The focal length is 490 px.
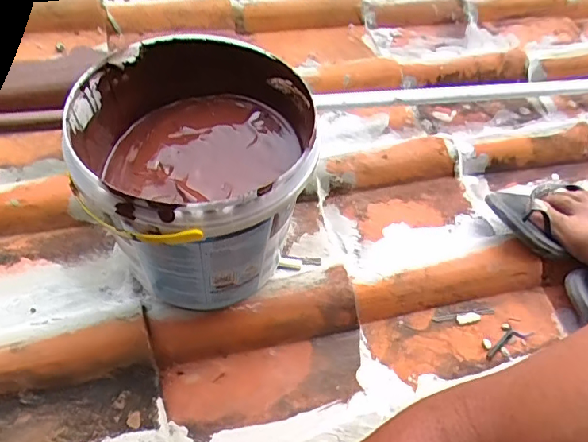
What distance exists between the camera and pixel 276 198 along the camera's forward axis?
37.5 centimetres

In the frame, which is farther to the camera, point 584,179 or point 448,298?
point 584,179

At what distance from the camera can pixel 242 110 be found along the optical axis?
489 millimetres

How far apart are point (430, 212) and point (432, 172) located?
64 mm

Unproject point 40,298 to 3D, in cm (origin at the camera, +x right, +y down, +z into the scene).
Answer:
(-26.5, 8.1, 51.3)

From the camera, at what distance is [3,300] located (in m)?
0.508

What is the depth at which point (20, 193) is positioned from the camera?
0.540 metres

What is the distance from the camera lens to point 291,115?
0.457 meters

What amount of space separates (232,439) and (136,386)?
0.347 ft

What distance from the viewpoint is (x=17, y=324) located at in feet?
1.626

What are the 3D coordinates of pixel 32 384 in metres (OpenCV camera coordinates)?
(-0.241, 0.150, 0.452)

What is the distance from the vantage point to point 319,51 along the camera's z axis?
0.806 m

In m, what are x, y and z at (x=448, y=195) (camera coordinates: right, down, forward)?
(0.222, -0.037, 0.704)

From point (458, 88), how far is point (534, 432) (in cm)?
64.7

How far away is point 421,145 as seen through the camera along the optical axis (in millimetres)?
698

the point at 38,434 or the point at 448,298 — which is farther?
the point at 448,298

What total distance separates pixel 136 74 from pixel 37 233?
0.755 feet

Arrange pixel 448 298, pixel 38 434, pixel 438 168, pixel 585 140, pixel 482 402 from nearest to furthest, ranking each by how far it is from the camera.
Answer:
pixel 482 402 → pixel 38 434 → pixel 448 298 → pixel 438 168 → pixel 585 140

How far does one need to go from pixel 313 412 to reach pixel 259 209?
24.1cm

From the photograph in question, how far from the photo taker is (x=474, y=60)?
925 millimetres

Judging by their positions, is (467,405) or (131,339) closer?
(467,405)

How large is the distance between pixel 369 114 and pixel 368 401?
1.361 feet

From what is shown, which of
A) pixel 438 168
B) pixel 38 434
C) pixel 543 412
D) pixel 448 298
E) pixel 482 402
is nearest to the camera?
pixel 543 412
